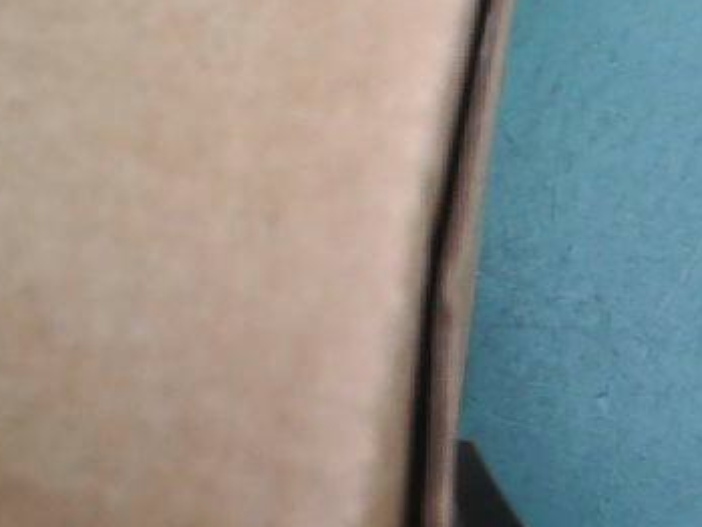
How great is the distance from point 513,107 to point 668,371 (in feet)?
0.261

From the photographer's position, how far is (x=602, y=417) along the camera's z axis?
0.803 ft

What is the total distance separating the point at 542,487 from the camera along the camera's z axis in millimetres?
244

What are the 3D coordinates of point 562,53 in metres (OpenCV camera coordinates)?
(0.057, -0.057, 0.266)

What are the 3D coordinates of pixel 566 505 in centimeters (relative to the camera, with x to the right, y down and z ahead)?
(5.3, 5.9, 24.2)

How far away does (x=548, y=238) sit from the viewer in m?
0.256

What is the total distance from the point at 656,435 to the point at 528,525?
3.9 cm

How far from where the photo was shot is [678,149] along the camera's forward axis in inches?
10.09

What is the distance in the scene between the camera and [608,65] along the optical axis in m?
0.264

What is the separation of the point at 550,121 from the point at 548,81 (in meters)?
0.011

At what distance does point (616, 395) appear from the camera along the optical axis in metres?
0.246

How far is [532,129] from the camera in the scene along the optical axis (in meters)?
0.263

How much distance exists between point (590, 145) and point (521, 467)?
85 millimetres

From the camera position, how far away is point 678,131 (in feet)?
0.845

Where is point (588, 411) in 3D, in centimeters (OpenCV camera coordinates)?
(5.9, 3.7, 24.6)

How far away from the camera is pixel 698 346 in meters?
0.245
